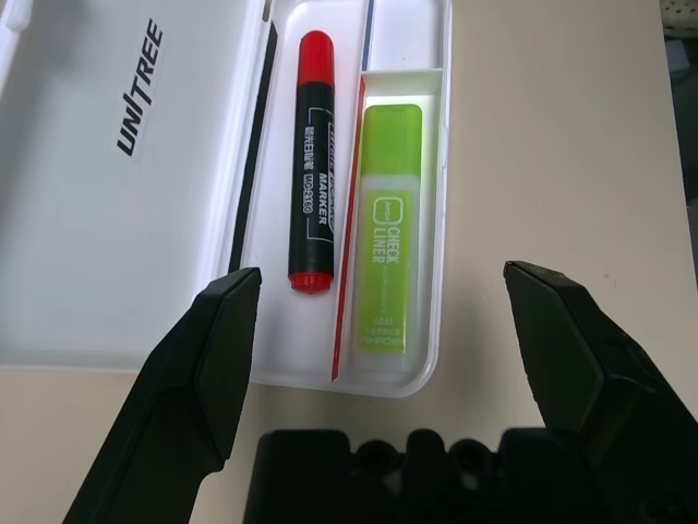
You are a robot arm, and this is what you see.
4 cm of clearance, enough for the marker at [311, 246]?

yes

Could you estimate how far the marker at [311, 246] is from the camera? Round it.

about 17 cm

